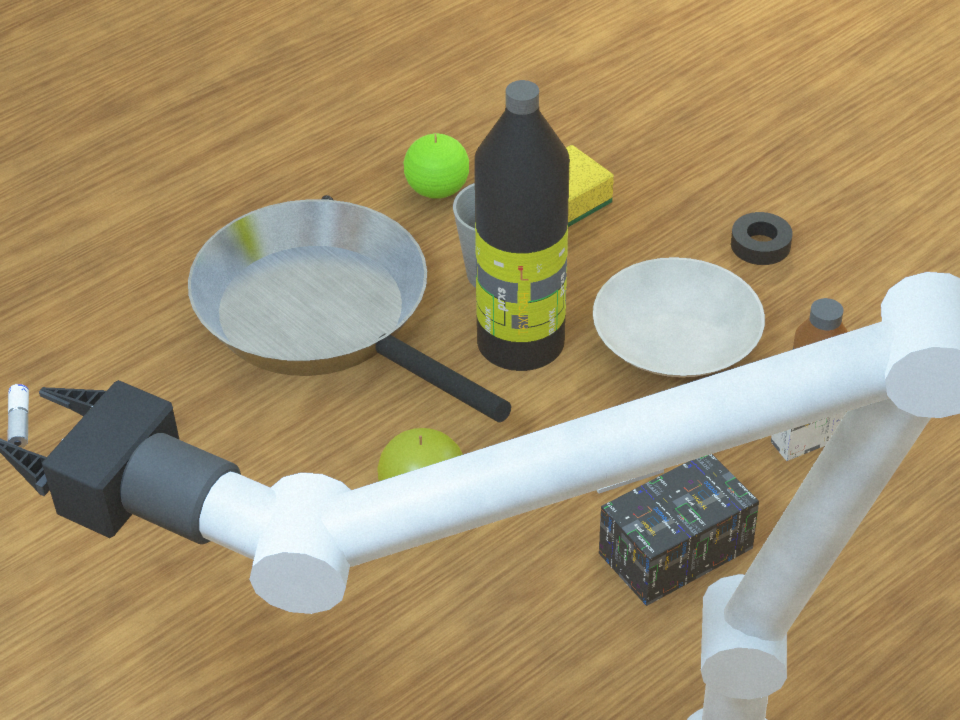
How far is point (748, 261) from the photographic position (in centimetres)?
209.7

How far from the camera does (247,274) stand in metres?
2.087

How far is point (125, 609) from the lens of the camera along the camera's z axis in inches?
70.14

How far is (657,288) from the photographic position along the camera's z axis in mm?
2053

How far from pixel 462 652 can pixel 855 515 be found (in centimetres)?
47.0

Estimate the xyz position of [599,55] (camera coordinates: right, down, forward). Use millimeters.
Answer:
(140, -356, 2358)

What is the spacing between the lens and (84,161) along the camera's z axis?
7.308 feet

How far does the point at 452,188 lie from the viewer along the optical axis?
214.8 cm

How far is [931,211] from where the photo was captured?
215.4 centimetres

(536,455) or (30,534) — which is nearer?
(536,455)

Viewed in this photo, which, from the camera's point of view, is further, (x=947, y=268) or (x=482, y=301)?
(x=947, y=268)

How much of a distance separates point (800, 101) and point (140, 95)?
2.474 feet

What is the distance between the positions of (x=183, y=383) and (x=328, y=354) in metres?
0.145

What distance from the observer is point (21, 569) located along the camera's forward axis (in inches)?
71.46

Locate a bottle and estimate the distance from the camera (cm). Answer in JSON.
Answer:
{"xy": [521, 235], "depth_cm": 186.4}

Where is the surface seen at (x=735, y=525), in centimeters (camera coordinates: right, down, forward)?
(22.6, 14.6, 178.0)

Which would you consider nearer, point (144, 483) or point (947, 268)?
point (144, 483)

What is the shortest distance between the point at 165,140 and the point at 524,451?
41.49 inches
